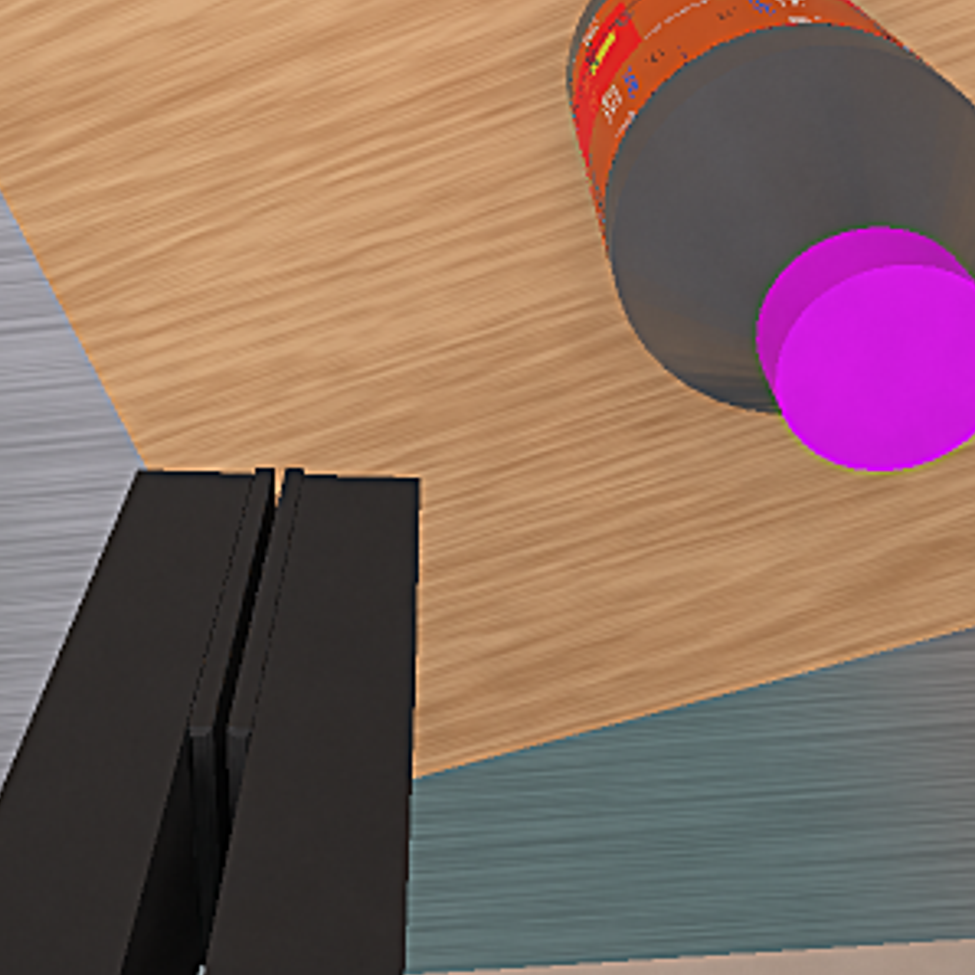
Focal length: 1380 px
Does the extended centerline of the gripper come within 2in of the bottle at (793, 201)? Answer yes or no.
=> no
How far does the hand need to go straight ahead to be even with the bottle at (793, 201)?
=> Roughly 0.075m.
